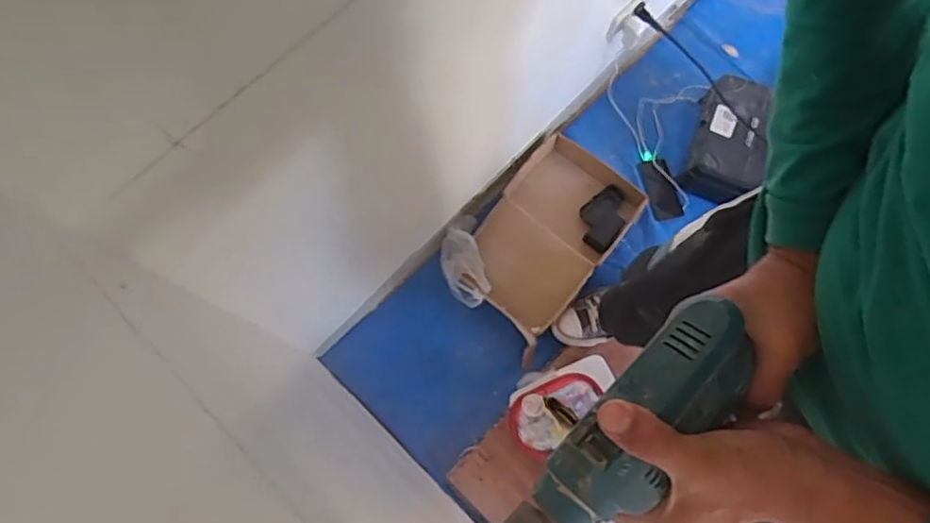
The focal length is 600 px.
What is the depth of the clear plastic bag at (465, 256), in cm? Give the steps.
Edge pixels: (453, 221), (473, 308)
True size ≈ 19.6 cm
Size in pixels = √((473 − 453)² + (308 − 221)²) = 89 px
Depth = focal length × true size ÷ size in pixels = 600 × 19.6 ÷ 89 = 132.1 cm
